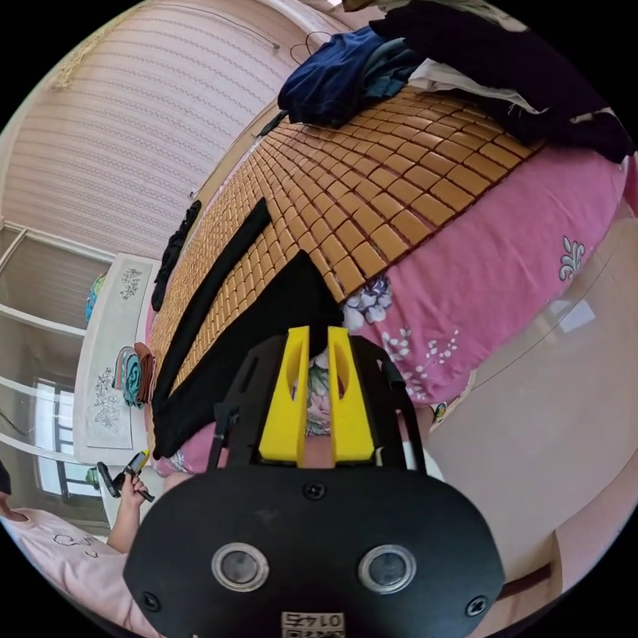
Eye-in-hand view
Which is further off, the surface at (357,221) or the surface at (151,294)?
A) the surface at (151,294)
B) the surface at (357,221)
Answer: A) the surface at (151,294)
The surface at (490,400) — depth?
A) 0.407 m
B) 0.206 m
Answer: A) 0.407 m
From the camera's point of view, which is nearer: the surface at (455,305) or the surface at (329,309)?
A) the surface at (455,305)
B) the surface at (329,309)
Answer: A) the surface at (455,305)
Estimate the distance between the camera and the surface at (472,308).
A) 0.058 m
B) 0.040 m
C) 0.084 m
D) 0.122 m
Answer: D) 0.122 m
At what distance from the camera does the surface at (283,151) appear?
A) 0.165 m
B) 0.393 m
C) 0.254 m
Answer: B) 0.393 m
